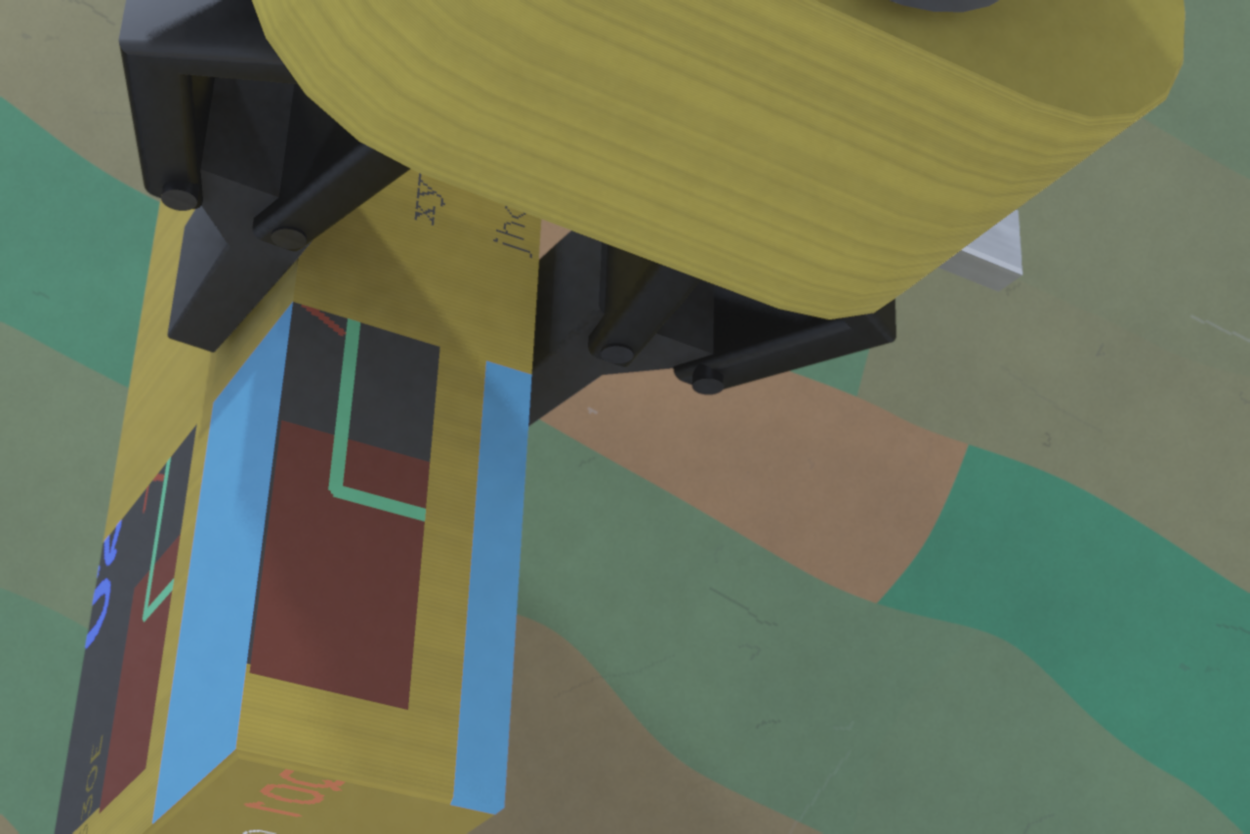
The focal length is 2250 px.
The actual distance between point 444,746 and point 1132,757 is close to 21.1 centimetres.
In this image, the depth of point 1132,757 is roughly 44.7 centimetres.
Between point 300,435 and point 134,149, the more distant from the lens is point 134,149.
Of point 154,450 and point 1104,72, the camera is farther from point 154,450.
